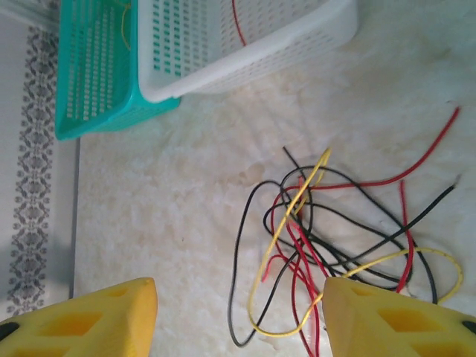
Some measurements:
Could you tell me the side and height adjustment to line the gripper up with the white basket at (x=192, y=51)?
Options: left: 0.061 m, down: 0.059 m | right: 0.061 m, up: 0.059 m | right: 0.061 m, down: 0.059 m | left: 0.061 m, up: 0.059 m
left: 0.061 m, up: 0.059 m
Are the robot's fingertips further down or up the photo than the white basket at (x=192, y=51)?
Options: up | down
down
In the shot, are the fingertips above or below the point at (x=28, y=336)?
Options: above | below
above
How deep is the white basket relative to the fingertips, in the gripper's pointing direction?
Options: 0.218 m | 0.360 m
0.360 m
